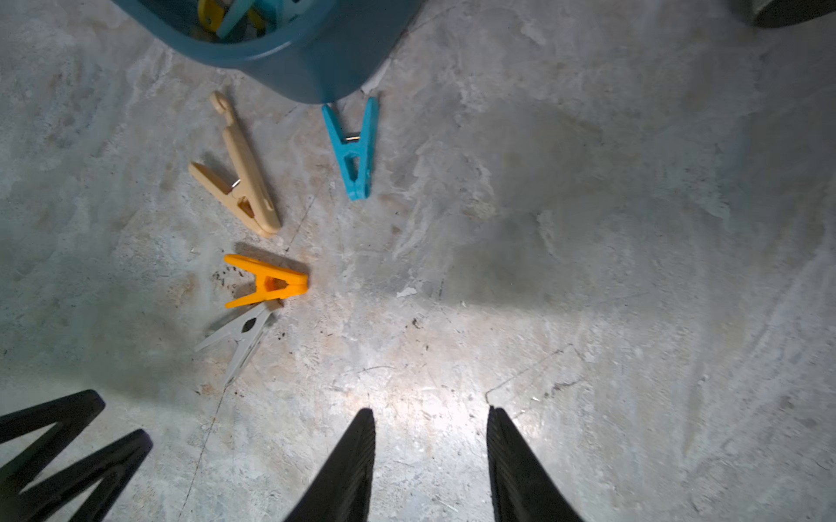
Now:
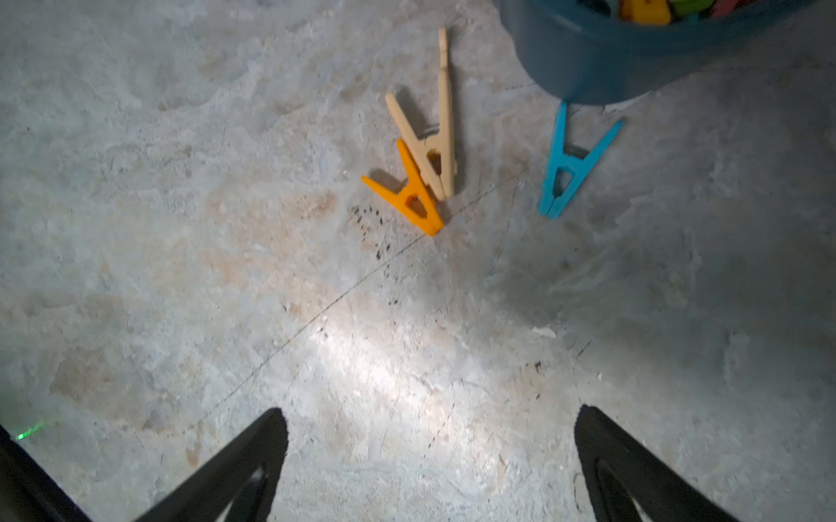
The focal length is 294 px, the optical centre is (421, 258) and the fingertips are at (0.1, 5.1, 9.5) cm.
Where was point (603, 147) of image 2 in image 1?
[369, 123]
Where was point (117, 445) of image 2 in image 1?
out of view
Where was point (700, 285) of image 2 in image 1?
[497, 190]
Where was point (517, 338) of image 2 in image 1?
[389, 309]
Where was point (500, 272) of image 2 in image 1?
[351, 263]
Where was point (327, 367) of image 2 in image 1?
[255, 423]
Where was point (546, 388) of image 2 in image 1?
[429, 337]
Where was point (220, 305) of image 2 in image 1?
[142, 422]
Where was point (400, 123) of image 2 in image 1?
[209, 188]
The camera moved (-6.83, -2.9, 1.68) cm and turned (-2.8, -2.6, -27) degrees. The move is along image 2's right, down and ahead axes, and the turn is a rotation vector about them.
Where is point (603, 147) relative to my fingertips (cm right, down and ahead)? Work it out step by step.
In image 1: (369, 123)
Lens distortion: small
Without the rotation = (369, 123) rotated by (2.8, 2.6, 27) degrees = (453, 100)
Disparity in x = 453 − 603 = -150 px
Pixels from centre = 453 − 421 = 32 px
Depth = (focal length × move right − pixels from centre × move ahead) ÷ disparity = (294 × (-6.83) − 32 × 1.68) ÷ (-150) = (-2008.02 − 53.76) ÷ (-150) = -2061.78 ÷ (-150) = 13.7 cm
Right of the camera ≈ 8.5 cm
Down from the camera ≈ -4.8 cm
From the fingertips = (right, down, depth) − fingertips = (8.5, -4.8, 13.7) − (0.1, 5.1, 9.5) = (8.4, -9.9, 4.2) cm
Would closing now pinch that exact spot? no
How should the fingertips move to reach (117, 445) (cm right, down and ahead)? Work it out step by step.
In image 1: out of view, so can't triangulate
Estimated depth ≈ 20.3 cm
Right of the camera ≈ -21.1 cm
Down from the camera ≈ 12.1 cm
From the fingertips = (right, down, depth) − fingertips = (-21.1, 12.1, 20.3) − (0.1, 5.1, 9.5) = (-21.2, 7.0, 10.8) cm
Would closing now pinch that exact spot? no
